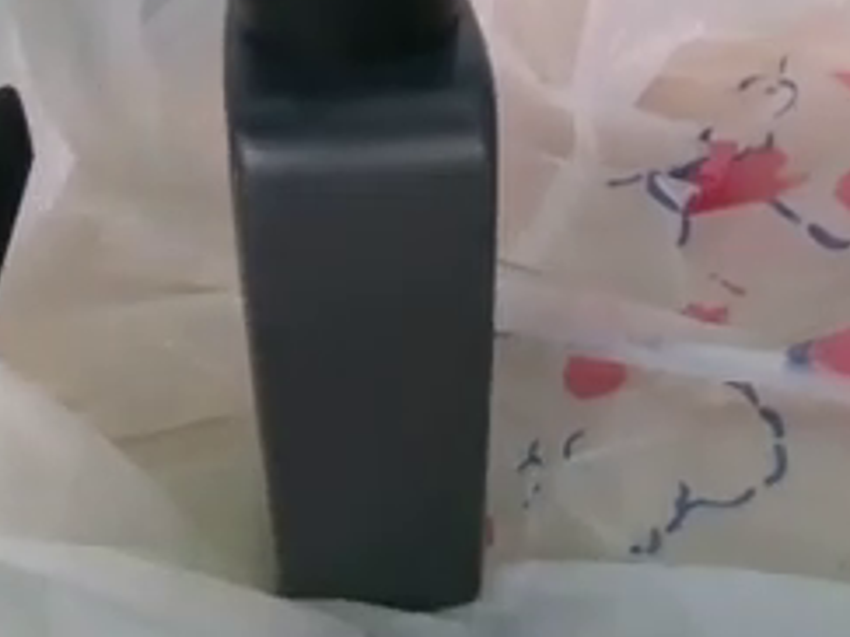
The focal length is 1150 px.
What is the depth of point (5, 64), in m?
0.19
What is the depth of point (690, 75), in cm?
32.8
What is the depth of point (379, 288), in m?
0.15
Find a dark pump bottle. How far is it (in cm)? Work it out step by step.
Pixel: (358, 85)
Edges: (231, 183), (493, 166)
Apparent size = √((493 - 231)² + (183 - 166)²) = 263 px
Actual size ≈ 3.3 cm
Depth = focal length · actual size / apparent size = 1150 · 3.3 / 263 = 14.4 cm
